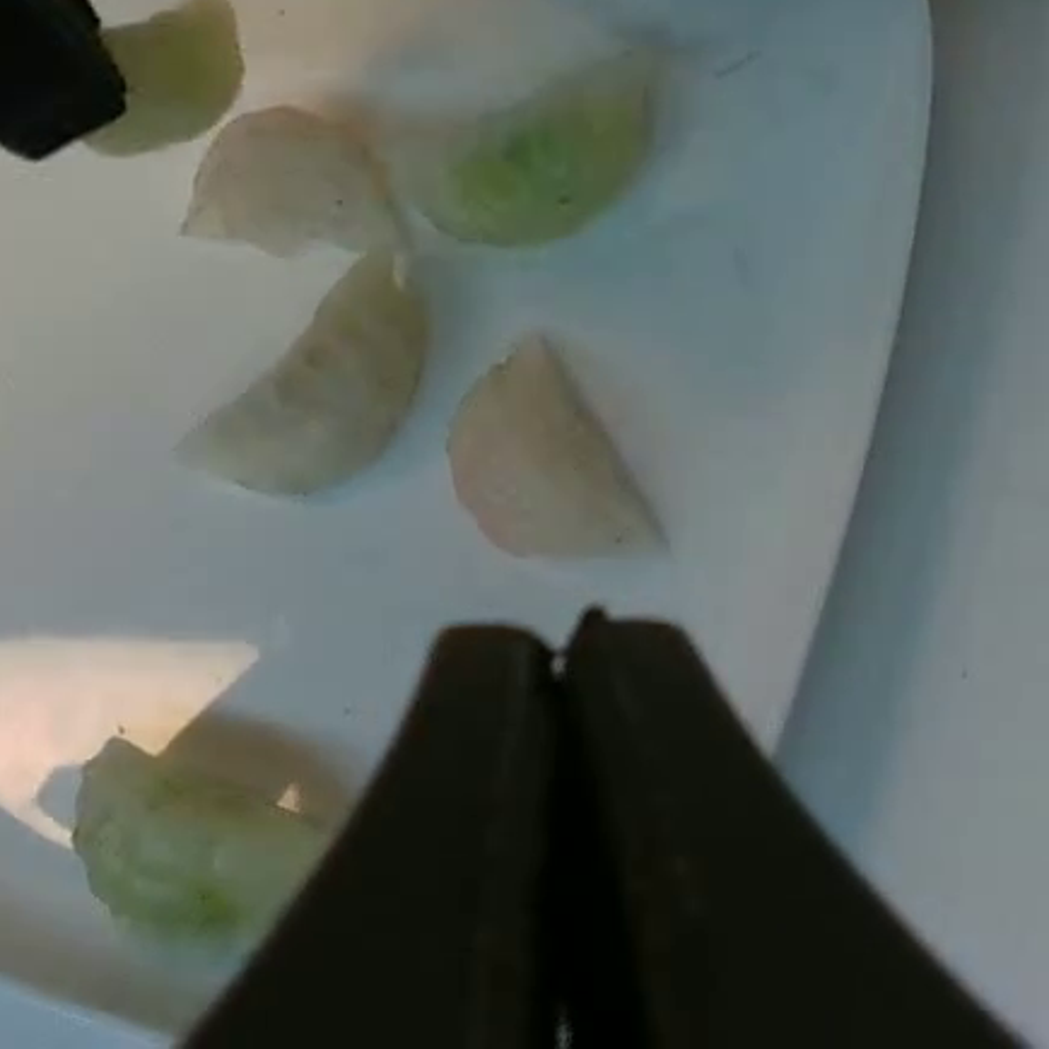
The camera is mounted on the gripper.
1. Whats the length of the whitish dumpling located at (305, 425)
Tell me briefly.
The overall length of the whitish dumpling located at (305, 425) works out to 5cm.
2. Any idea how wide the whitish dumpling located at (305, 425) is? Tell me briefly.
A grasp on the whitish dumpling located at (305, 425) requires a jaw opening of about 3cm.
3. Depth reading at the whitish dumpling located at (305, 425)? Tell me briefly.
The z-distance from the camera to the whitish dumpling located at (305, 425) is 42cm.
